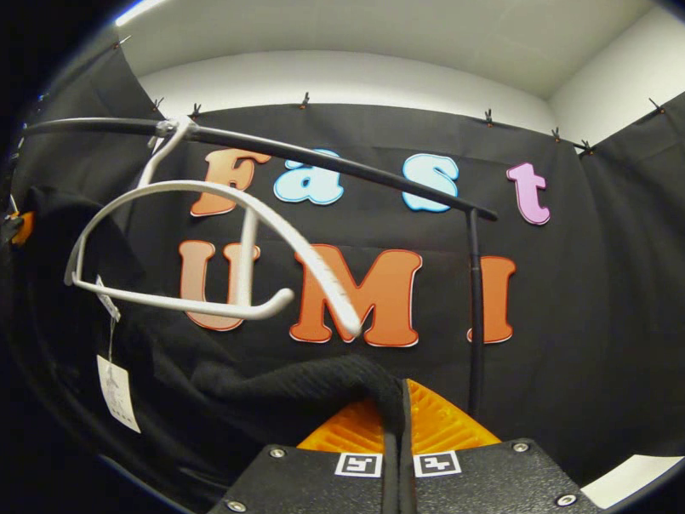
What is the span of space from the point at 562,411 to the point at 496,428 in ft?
0.91

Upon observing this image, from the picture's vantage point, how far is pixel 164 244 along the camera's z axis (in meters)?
0.86

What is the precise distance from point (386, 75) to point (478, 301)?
1463 millimetres

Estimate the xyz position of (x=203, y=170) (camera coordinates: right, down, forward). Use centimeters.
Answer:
(-55.2, -36.4, 90.9)

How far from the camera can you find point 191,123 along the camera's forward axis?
208 millimetres

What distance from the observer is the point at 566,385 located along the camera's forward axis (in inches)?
22.73

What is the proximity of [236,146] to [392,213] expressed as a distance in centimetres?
63.7

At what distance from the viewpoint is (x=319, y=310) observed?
0.73 metres

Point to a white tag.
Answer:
(117, 395)

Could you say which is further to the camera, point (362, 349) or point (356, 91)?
point (356, 91)

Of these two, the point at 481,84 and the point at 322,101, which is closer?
the point at 322,101

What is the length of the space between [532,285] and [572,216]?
38.6cm

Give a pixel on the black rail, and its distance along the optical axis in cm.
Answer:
[323, 162], 27.8 cm

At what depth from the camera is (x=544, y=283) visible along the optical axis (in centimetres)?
68.2

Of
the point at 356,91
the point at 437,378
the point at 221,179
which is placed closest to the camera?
the point at 437,378

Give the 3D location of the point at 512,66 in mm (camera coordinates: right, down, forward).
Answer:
(1058, -1484, 1125)

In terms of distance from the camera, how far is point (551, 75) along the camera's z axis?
3.444 ft

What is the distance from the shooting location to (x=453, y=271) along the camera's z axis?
73.1cm

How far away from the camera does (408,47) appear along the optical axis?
1.20 metres

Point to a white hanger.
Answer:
(204, 254)
